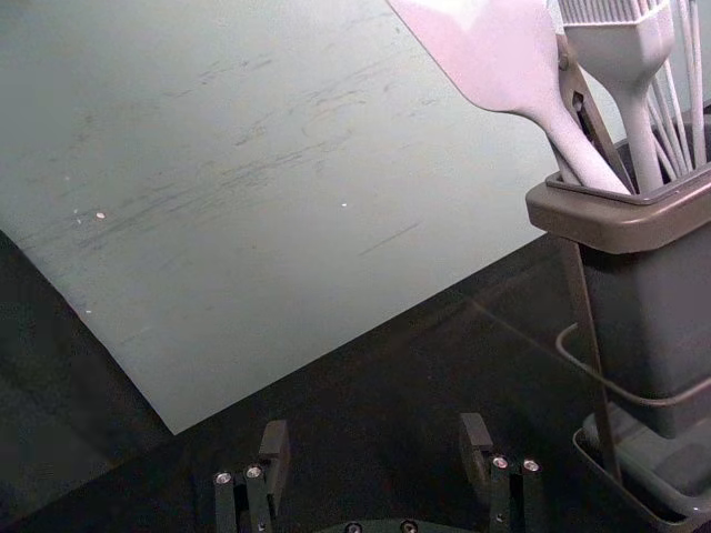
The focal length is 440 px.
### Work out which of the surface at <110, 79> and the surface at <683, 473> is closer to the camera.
The surface at <683, 473>

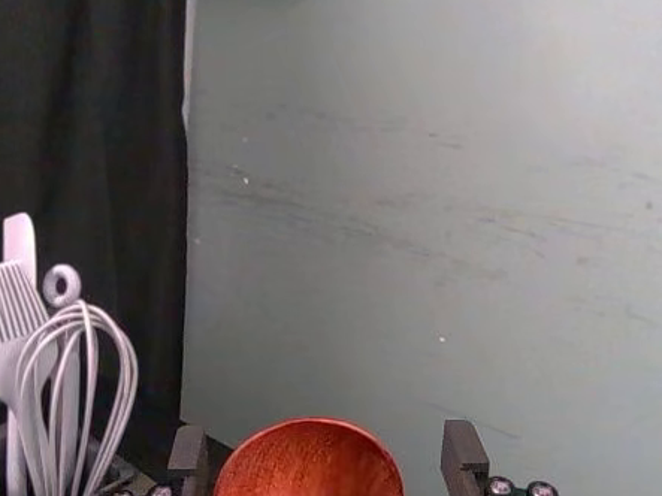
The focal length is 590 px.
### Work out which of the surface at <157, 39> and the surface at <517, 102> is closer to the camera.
The surface at <517, 102>

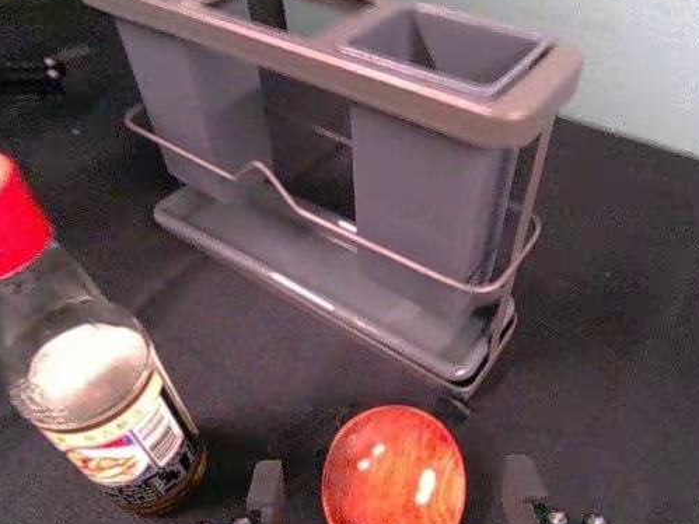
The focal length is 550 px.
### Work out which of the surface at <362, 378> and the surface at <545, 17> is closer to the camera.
The surface at <362, 378>

